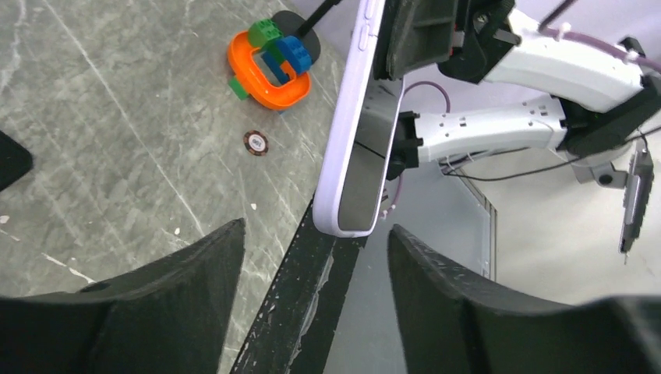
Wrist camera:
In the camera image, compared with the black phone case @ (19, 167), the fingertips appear lower.
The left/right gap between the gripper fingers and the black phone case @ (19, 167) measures 27.3 centimeters to the left.
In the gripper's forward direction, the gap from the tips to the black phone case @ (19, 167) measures 12.1 centimeters.
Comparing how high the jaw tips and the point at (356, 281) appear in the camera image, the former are higher.
